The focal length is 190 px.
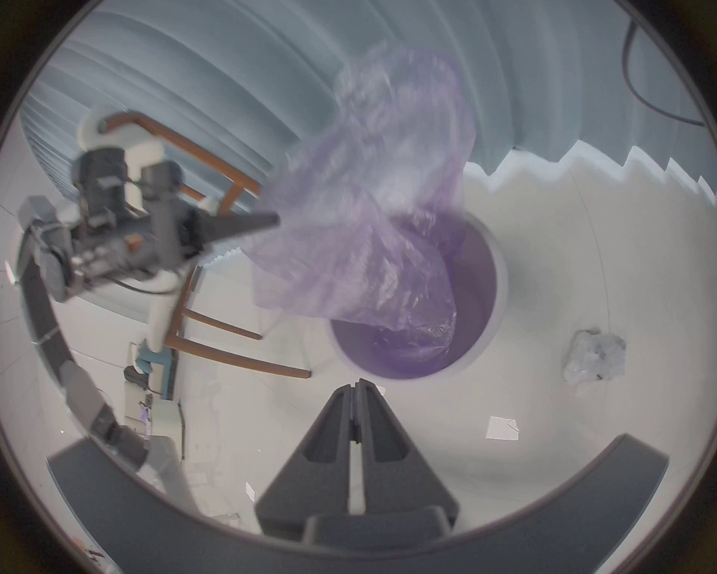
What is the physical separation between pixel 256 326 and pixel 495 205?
1.024 metres

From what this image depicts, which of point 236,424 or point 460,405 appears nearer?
point 460,405

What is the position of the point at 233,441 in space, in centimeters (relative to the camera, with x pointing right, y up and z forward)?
(-63.0, -78.0, 71.3)

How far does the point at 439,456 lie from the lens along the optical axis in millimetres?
283

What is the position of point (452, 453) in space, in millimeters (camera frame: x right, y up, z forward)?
(181, -313, 273)

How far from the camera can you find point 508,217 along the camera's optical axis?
0.351 m

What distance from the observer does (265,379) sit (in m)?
0.709

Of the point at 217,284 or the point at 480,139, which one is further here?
the point at 217,284

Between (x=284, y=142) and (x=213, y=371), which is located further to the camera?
(x=213, y=371)

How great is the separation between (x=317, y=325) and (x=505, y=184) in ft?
2.200

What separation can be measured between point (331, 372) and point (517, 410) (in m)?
0.460

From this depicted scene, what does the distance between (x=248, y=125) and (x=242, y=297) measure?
0.919 m

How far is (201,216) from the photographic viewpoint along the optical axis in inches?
5.16

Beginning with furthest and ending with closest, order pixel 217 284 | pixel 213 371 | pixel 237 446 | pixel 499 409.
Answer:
pixel 217 284
pixel 213 371
pixel 237 446
pixel 499 409

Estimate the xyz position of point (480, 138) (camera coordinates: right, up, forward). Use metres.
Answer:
(0.271, 0.328, 0.312)

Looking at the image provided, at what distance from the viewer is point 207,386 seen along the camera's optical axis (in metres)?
0.980

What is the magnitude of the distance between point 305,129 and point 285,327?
0.657 m

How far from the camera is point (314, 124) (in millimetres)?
384

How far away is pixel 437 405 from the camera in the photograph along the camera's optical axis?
33.0 centimetres

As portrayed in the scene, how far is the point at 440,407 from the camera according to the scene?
1.064 feet

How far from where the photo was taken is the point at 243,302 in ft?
3.359

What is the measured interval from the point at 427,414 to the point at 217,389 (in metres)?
1.241

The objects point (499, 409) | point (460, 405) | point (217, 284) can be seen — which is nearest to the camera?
point (499, 409)
